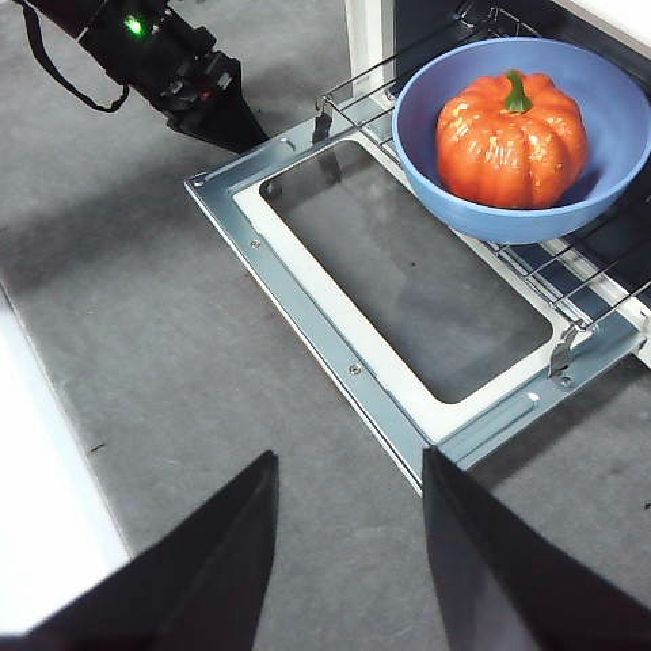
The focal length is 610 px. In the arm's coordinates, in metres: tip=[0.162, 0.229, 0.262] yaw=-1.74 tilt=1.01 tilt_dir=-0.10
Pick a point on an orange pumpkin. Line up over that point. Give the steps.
Orange pumpkin: pixel (511, 140)
Going straight down, the gripper lands: below the image
Offset right in the image ≈ 0.075 m
Offset up in the image ≈ 0.215 m
Image right, in the arm's axes = (cos(yaw), sin(yaw)) = (cos(-1.74), sin(-1.74)) = (-0.168, -0.986)
Image up, in the arm's axes = (-sin(yaw), cos(yaw)) = (0.986, -0.168)
Move = offset right × image right + offset up × image up = 0.075 × (-0.168, -0.986) + 0.215 × (0.986, -0.168) = (0.199, -0.110) m
New position = tip + move = (0.162, 0.229) + (0.199, -0.110) = (0.361, 0.119) m
Length of the move = √(0.199² + (-0.110)²) = 0.227 m
Lined up to begin with (within 0.02 m)? 0.227 ≥ 0.02, so no
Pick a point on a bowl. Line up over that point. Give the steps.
Bowl: pixel (608, 110)
Going straight down, the gripper lands: below the image
Offset right in the image ≈ 0.136 m
Offset up in the image ≈ 0.256 m
Image right, in the arm's axes = (cos(yaw), sin(yaw)) = (cos(-1.74), sin(-1.74)) = (-0.168, -0.986)
Image up, in the arm's axes = (-sin(yaw), cos(yaw)) = (0.986, -0.168)
Move = offset right × image right + offset up × image up = 0.136 × (-0.168, -0.986) + 0.256 × (0.986, -0.168) = (0.230, -0.177) m
New position = tip + move = (0.162, 0.229) + (0.230, -0.177) = (0.392, 0.052) m
Length of the move = √(0.230² + (-0.177)²) = 0.290 m
Lined up to begin with (within 0.02 m)? 0.290 ≥ 0.02, so no
